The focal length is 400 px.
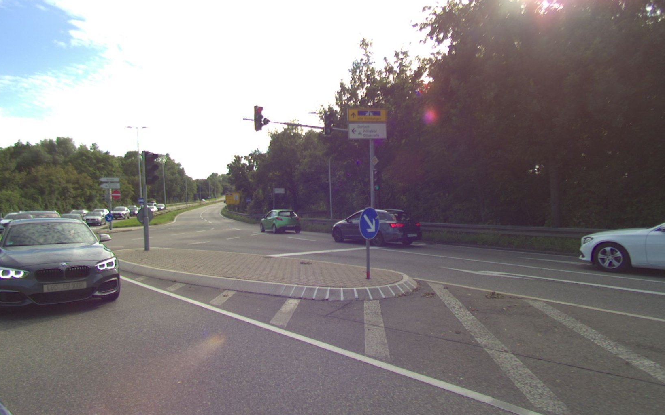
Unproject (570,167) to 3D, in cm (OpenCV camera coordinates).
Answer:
(978, -163, 1720)

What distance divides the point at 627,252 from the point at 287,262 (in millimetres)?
7844

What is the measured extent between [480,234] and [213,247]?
34.6ft

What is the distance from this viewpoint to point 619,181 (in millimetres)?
15522

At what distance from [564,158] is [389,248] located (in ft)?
26.9

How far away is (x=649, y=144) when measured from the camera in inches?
593

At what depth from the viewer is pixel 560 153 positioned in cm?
1655

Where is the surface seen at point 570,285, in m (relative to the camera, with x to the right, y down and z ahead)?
(4.33, 1.38, 7.59)

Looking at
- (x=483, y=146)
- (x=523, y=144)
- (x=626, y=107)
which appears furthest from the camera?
(x=483, y=146)

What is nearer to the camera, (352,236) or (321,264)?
(321,264)

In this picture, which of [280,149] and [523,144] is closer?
[523,144]

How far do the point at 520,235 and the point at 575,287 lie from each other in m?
7.17

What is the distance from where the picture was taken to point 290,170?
4153cm

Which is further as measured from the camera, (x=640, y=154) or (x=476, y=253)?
(x=640, y=154)

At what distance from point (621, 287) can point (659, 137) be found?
9.73 meters

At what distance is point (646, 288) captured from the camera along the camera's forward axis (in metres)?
7.25

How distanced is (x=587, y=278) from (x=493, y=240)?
682cm

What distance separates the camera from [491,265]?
10.3 metres

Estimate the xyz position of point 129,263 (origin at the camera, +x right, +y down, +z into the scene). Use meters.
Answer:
(-5.46, 1.46, 10.61)

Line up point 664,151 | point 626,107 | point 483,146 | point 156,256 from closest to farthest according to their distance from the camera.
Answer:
point 156,256, point 626,107, point 664,151, point 483,146

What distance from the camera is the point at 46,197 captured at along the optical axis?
199 ft

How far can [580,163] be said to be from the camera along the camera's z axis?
55.9ft

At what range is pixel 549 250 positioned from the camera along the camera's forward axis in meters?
13.4
